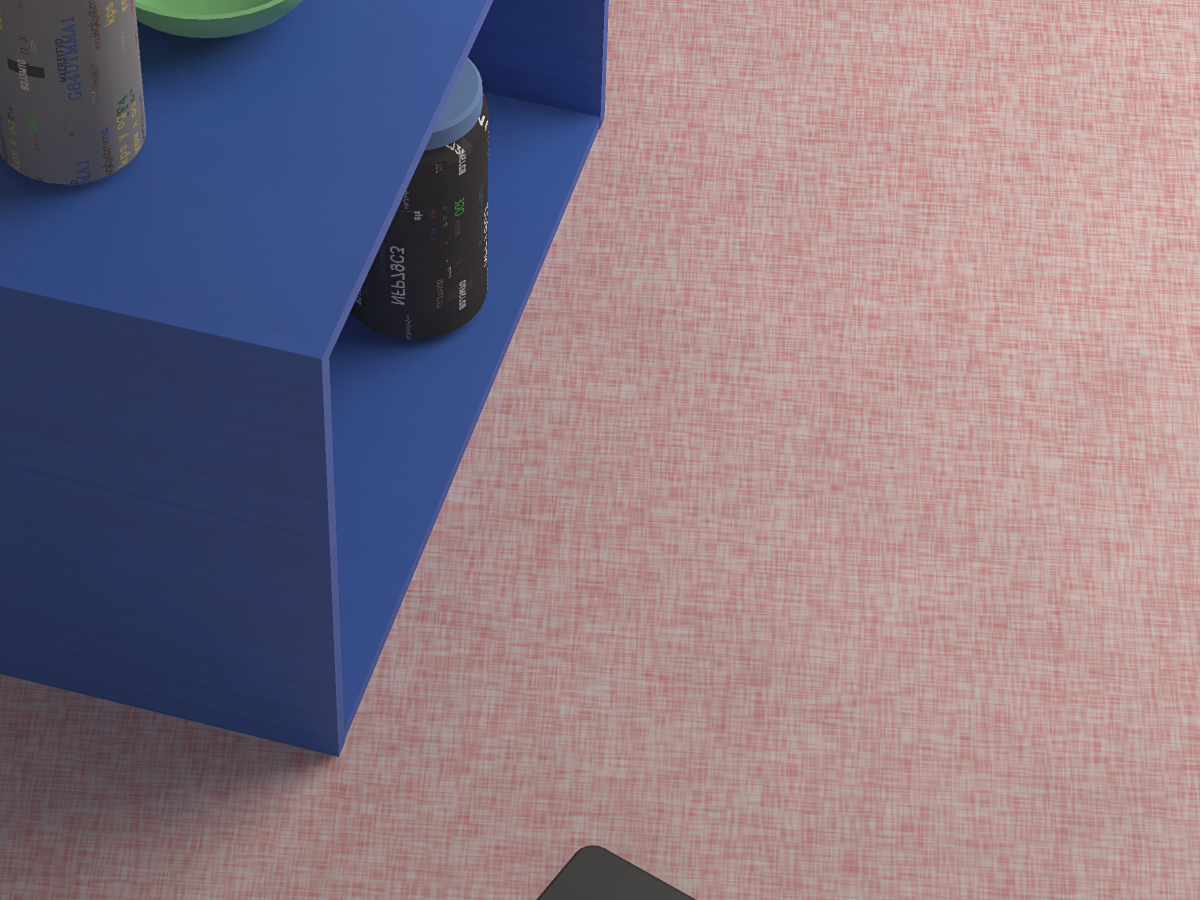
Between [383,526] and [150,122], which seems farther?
[383,526]

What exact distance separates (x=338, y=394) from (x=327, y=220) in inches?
11.89

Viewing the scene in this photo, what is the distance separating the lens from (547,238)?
198.1 cm

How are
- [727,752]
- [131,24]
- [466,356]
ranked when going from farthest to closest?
[466,356] → [727,752] → [131,24]

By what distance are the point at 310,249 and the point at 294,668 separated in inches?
8.79

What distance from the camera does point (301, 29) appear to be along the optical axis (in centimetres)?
169.1

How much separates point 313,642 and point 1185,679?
1.411 ft

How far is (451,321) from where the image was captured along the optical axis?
6.297 ft

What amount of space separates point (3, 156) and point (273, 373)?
0.539ft

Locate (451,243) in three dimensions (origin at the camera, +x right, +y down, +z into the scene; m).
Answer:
(-0.075, -0.105, 1.877)

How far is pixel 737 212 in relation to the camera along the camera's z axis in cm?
201.1

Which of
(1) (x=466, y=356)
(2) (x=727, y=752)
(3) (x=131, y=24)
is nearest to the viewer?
(3) (x=131, y=24)

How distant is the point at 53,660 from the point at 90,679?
20 millimetres

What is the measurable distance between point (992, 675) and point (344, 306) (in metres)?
0.41

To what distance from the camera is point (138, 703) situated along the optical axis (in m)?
1.77

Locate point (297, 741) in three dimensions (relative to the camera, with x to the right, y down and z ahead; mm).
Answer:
(-144, 138, 1757)

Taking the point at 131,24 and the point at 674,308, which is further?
the point at 674,308

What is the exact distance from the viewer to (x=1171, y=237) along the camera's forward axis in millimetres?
2007

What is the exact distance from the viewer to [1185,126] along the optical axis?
206.6cm

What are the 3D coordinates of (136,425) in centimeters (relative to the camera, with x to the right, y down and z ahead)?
(-20.3, -1.1, 161.9)

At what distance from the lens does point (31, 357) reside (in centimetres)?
160.5

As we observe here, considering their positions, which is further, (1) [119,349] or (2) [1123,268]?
(2) [1123,268]

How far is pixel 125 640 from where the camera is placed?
173.7cm
